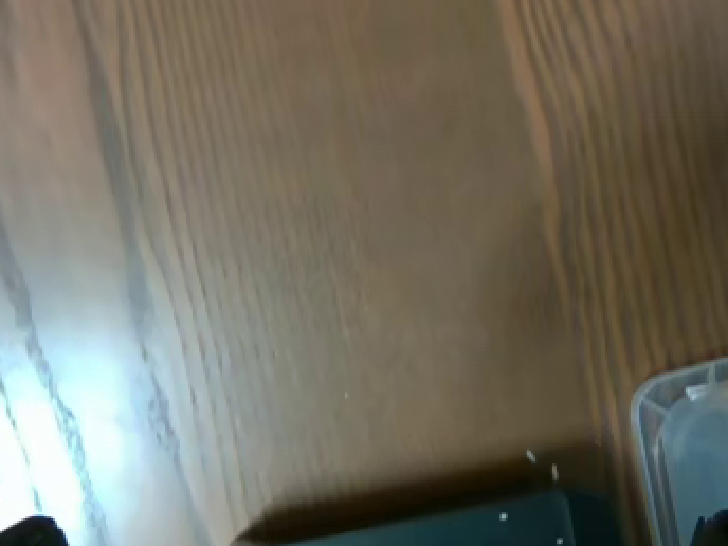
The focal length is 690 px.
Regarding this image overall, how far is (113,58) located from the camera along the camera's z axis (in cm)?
32.2

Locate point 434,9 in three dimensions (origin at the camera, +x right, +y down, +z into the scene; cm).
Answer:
(3.4, -12.4, 33.1)

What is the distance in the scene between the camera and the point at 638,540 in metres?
0.325

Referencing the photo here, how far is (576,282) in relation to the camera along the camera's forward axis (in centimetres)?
32.9

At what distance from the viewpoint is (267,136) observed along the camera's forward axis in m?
0.324

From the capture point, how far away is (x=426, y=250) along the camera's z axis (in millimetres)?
326

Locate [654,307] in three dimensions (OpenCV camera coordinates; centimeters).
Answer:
(14.2, 1.7, 33.1)

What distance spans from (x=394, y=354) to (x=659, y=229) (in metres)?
0.143

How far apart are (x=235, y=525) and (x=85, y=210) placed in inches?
6.35

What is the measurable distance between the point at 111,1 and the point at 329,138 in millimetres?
118

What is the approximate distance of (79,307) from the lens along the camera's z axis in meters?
0.316

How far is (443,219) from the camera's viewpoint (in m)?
0.327

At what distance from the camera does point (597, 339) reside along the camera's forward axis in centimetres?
32.8

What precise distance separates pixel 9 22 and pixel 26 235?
0.098 metres

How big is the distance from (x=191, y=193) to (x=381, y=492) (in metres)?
0.165

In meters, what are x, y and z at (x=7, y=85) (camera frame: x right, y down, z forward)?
(-0.162, -0.085, 0.319)

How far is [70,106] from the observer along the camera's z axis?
1.051ft

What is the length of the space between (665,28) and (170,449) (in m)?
0.311
